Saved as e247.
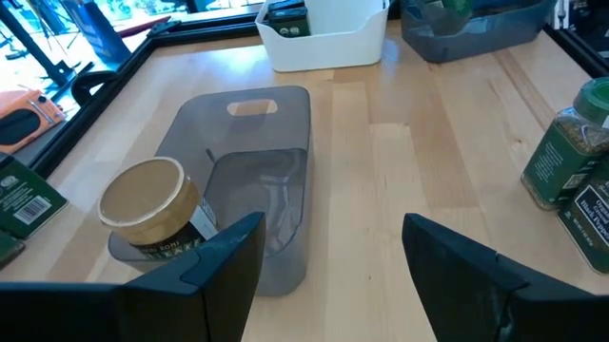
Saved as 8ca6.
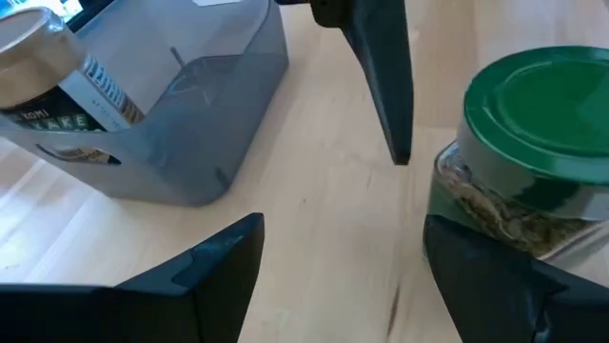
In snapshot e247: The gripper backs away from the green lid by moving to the left.
